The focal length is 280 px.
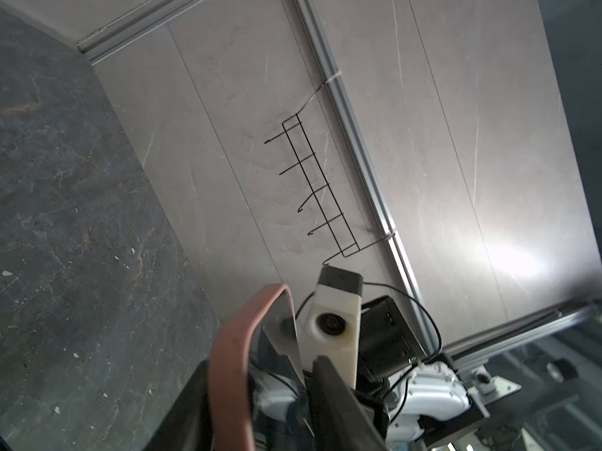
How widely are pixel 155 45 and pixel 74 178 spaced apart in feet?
1.32

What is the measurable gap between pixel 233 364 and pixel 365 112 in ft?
2.24

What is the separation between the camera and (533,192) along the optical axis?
75.1cm

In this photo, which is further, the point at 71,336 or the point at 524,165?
the point at 524,165

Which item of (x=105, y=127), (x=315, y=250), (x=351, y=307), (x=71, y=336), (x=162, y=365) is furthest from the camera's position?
(x=315, y=250)

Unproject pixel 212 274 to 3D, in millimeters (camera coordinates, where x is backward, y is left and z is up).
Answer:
(-719, 239, -122)

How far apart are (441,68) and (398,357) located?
0.65 metres

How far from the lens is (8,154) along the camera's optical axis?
0.27 meters

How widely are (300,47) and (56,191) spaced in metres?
0.56

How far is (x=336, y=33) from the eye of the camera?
633 mm

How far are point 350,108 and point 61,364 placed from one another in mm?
655

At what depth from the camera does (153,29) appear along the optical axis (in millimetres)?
588

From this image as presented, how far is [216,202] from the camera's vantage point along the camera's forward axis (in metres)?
0.68

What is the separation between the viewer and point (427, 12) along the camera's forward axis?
0.65 m

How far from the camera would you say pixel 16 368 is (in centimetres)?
21.1

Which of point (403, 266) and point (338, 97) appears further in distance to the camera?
point (403, 266)

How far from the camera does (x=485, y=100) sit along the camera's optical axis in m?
0.70

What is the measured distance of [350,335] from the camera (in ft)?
0.61

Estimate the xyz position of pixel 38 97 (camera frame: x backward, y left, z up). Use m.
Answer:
(-0.351, 0.381, 0.174)

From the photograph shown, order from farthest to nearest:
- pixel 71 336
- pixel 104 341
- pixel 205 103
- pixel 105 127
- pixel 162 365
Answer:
pixel 205 103 → pixel 105 127 → pixel 162 365 → pixel 104 341 → pixel 71 336

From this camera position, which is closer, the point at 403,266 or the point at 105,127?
the point at 105,127

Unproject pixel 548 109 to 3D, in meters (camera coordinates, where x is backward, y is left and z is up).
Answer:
(-0.715, -0.557, 0.248)

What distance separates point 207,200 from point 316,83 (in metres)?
0.37
